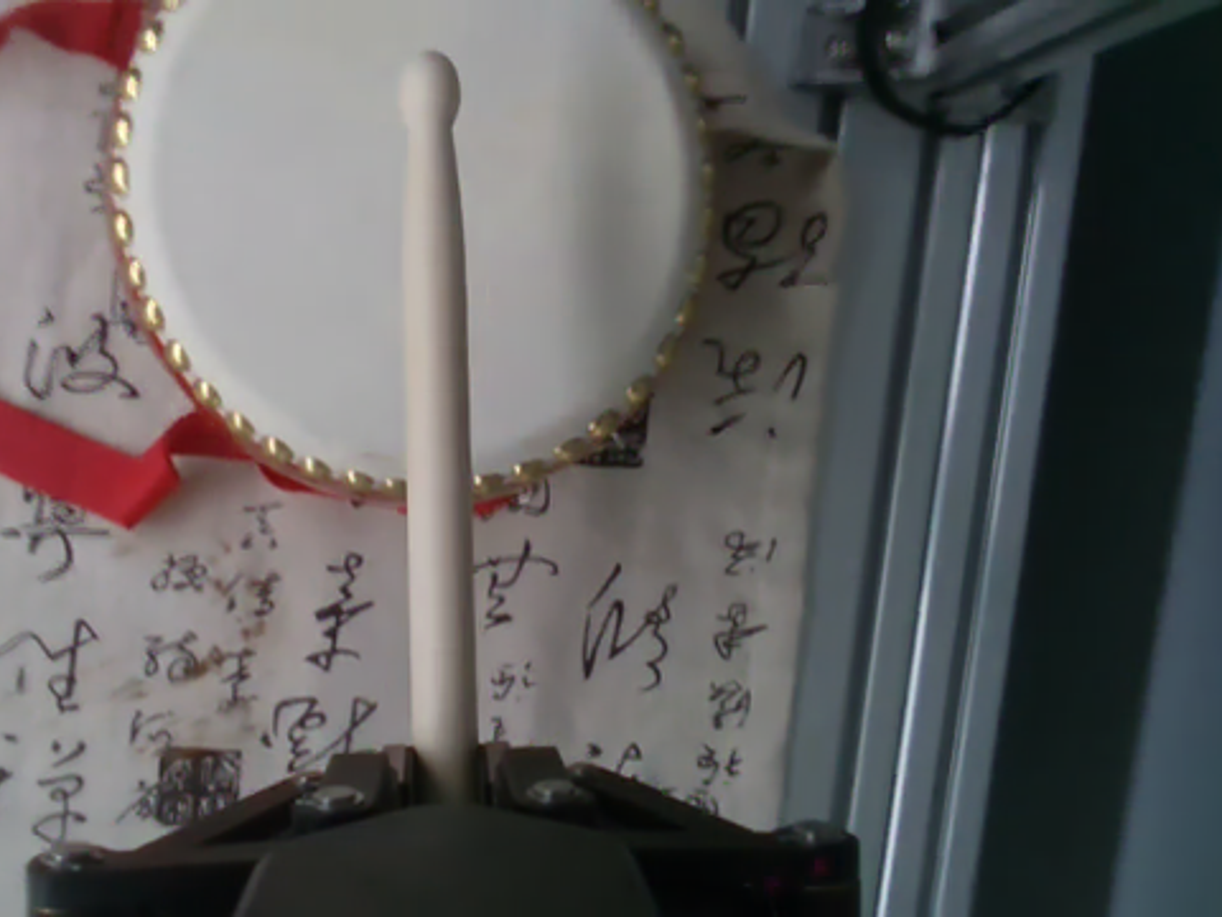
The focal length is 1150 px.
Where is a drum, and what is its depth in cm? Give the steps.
Position in the image: (258, 166)
Edges: (120, 252), (703, 252)
Span in the image = 703 - 120 = 583 px
Real span: about 15.8 cm
Depth = focal length * real span / span in the image = 1150 * 15.8 / 583 = 31.2 cm
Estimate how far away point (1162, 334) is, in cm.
56.7
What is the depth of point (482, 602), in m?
0.432
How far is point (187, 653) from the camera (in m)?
0.427
